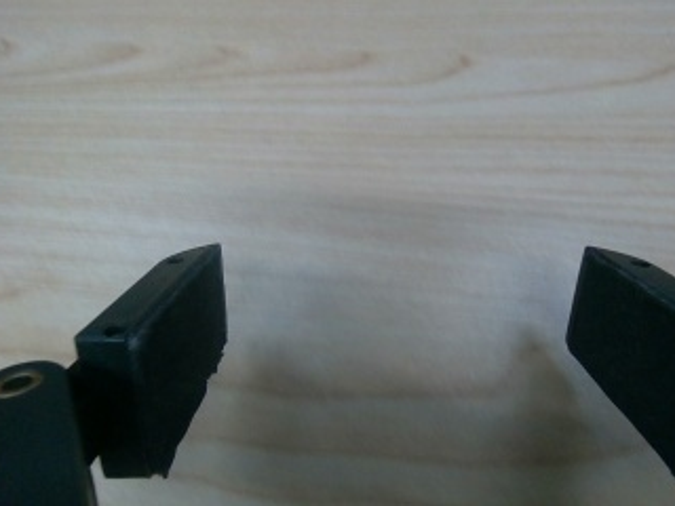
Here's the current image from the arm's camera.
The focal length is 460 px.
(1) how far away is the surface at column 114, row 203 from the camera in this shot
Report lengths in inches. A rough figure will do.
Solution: 5 inches
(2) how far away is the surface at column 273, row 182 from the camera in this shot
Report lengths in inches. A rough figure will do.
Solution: 5 inches
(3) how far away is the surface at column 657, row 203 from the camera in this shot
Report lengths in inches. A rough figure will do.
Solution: 5 inches
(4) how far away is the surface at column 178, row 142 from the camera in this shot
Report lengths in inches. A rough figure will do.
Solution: 6 inches
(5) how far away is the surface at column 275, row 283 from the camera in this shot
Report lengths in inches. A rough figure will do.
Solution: 5 inches
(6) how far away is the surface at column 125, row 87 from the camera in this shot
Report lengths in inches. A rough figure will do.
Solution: 6 inches
